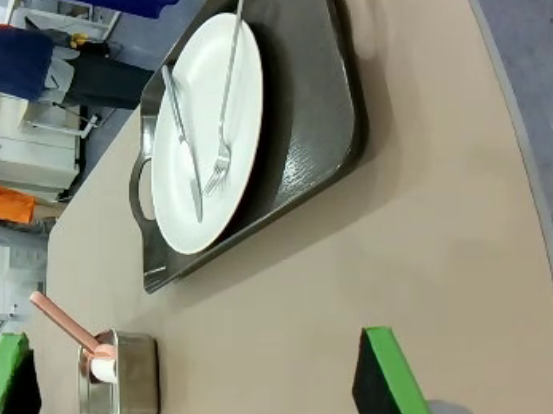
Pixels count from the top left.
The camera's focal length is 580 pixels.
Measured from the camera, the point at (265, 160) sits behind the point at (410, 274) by 15 cm.
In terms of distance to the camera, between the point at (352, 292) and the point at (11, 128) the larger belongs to the point at (11, 128).
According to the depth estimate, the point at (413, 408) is 11 cm from the camera.
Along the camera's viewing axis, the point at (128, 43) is 358 cm out.
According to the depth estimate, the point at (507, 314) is 30 cm from the camera.
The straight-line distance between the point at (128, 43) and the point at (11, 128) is 149 cm.
